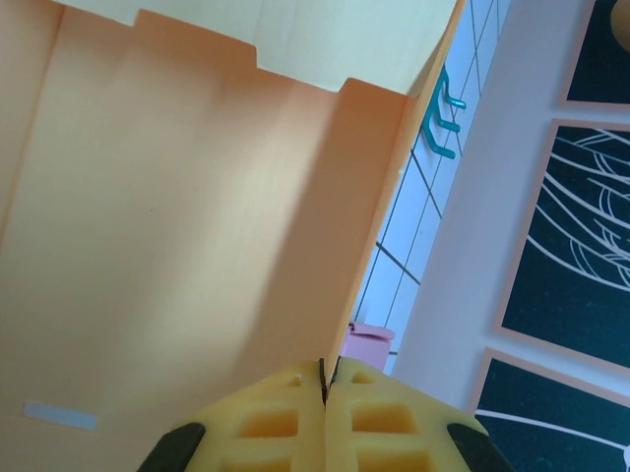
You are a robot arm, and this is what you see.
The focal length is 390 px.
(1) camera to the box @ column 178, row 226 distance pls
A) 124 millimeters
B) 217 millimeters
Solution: A) 124 millimeters
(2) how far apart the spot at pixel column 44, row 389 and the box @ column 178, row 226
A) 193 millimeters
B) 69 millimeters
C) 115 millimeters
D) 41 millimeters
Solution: B) 69 millimeters
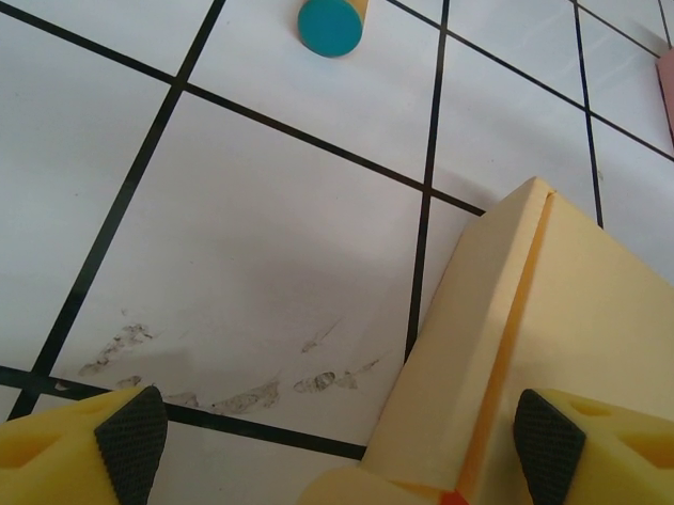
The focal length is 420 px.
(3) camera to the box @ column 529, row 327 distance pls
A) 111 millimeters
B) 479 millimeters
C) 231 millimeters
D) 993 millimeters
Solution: A) 111 millimeters
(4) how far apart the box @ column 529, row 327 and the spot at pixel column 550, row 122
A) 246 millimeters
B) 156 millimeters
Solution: B) 156 millimeters
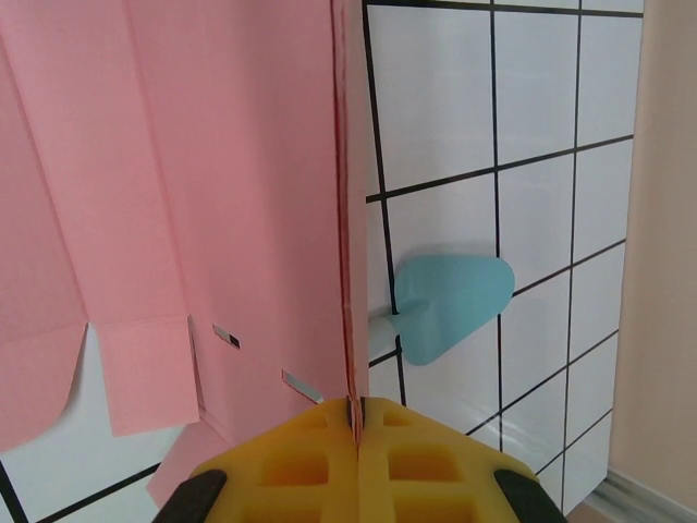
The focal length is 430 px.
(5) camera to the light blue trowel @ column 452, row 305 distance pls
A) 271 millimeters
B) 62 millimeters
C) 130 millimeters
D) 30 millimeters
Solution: A) 271 millimeters
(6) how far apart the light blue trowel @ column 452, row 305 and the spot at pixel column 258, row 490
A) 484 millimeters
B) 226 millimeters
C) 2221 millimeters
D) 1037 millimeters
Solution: B) 226 millimeters
